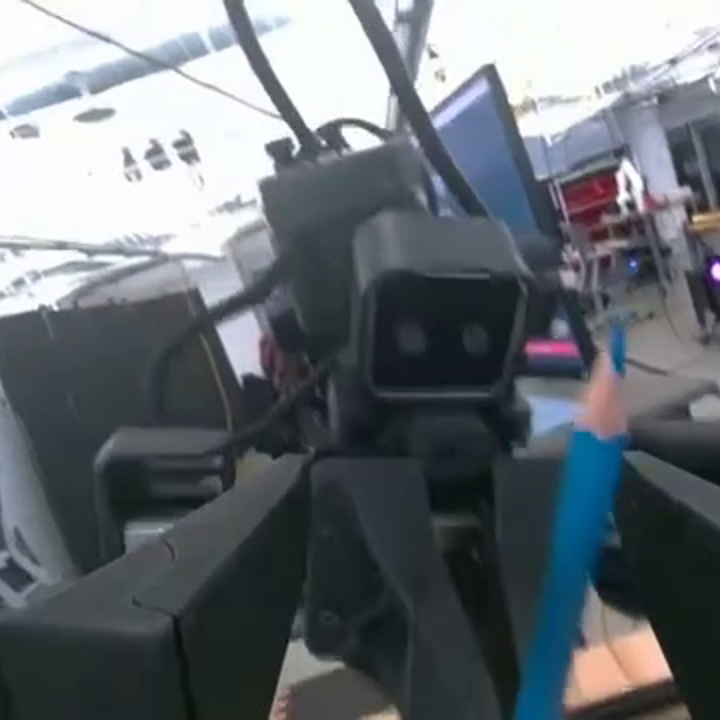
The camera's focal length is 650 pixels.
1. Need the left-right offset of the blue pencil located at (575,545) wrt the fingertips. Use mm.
right 16 mm
